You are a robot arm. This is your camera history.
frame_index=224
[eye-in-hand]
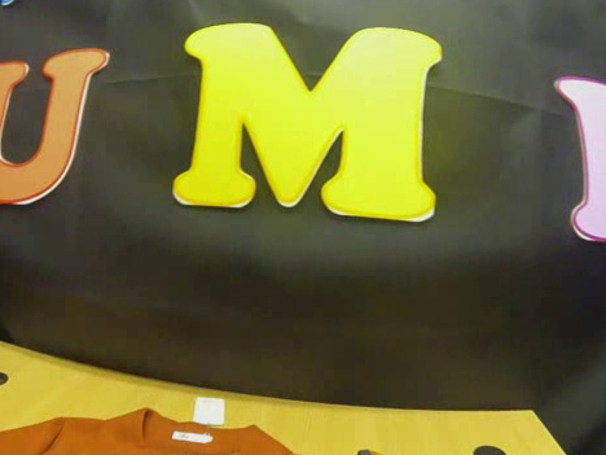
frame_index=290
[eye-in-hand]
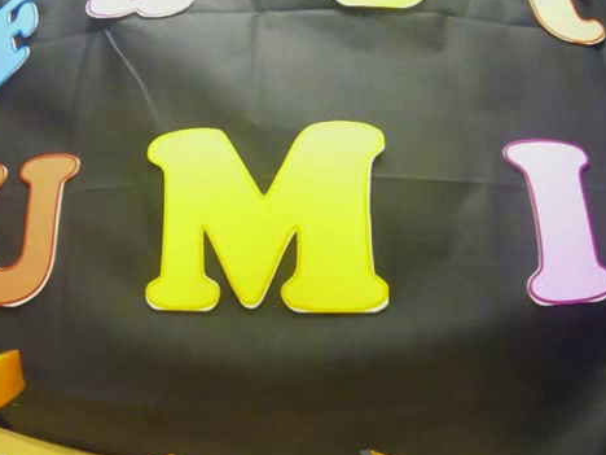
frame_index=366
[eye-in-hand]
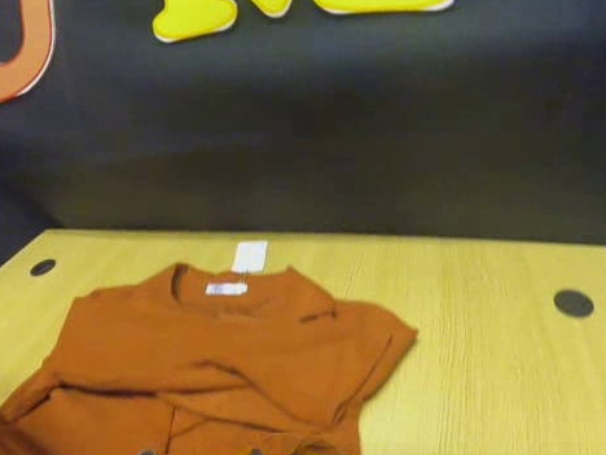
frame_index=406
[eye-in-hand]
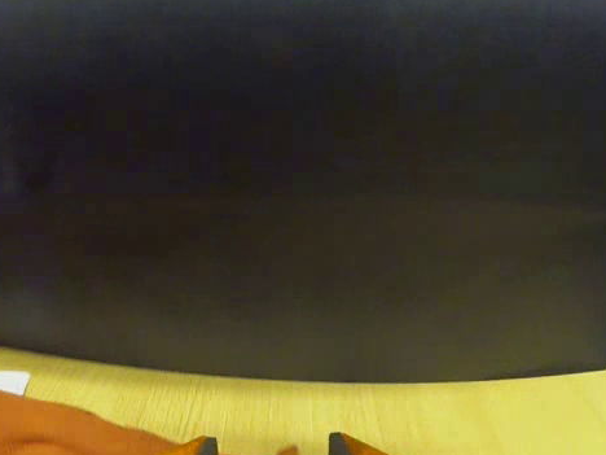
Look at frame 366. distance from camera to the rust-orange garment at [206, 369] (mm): 365
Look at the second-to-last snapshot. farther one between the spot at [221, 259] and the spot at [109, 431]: spot at [221, 259]
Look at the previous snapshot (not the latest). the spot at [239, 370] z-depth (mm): 356
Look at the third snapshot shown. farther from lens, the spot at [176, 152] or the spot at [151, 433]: spot at [176, 152]
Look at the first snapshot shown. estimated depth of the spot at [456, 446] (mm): 510
